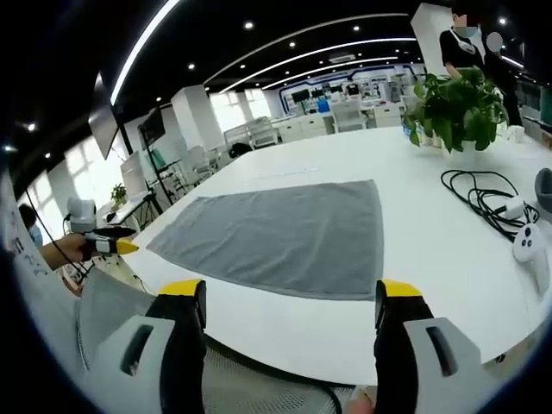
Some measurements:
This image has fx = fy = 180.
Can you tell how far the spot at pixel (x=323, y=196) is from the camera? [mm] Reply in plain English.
467 mm, roughly.

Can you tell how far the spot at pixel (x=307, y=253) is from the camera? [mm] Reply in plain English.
312 mm, roughly.

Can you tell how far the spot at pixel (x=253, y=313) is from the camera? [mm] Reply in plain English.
233 mm, roughly.

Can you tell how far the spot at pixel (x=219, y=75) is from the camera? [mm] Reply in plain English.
4177 mm, roughly.

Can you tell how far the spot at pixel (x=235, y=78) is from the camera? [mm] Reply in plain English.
4805 mm, roughly.

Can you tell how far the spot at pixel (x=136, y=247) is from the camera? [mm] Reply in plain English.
262 mm, roughly.

